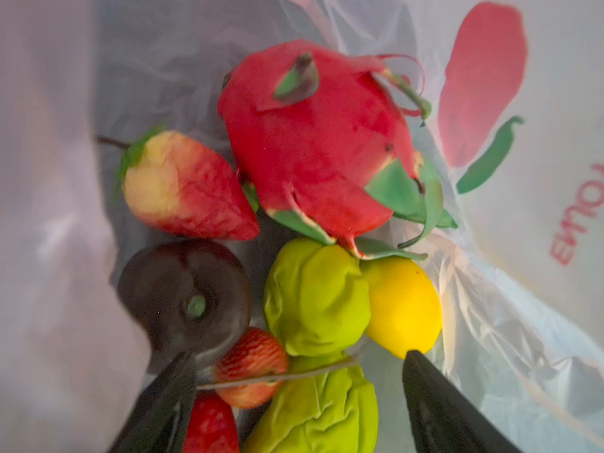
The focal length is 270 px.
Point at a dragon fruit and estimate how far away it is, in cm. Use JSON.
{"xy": [331, 162], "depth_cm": 12.1}
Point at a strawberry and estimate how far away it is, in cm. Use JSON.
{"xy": [183, 195], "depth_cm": 11.6}
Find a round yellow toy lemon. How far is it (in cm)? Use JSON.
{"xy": [406, 320], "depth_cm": 18.3}
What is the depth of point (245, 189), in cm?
14.6
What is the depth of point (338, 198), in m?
0.131
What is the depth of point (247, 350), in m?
0.139
